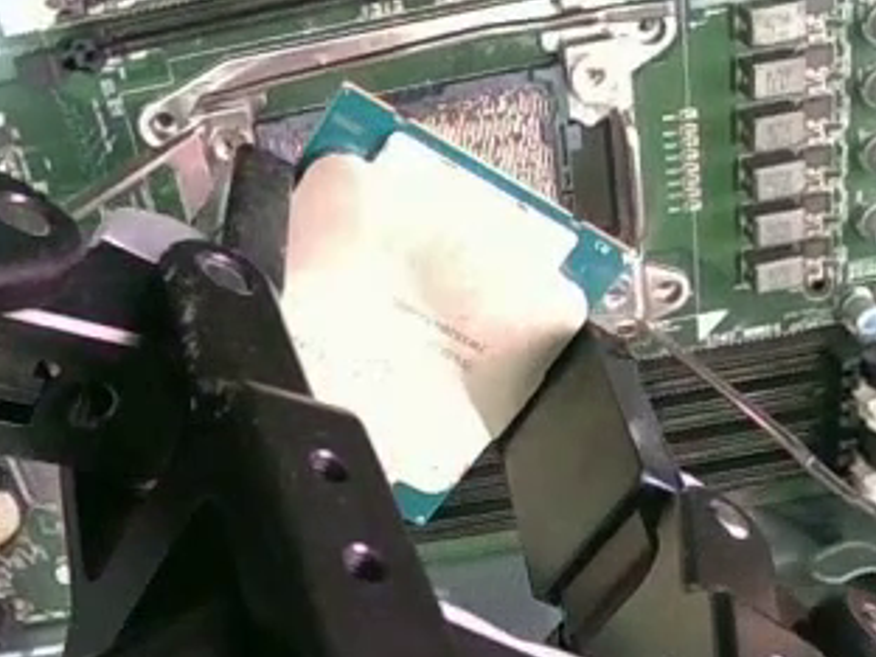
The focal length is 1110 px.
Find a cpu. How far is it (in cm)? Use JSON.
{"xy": [439, 301], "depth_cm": 14.7}
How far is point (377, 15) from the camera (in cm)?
20.9
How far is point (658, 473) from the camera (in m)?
0.126
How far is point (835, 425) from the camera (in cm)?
24.8
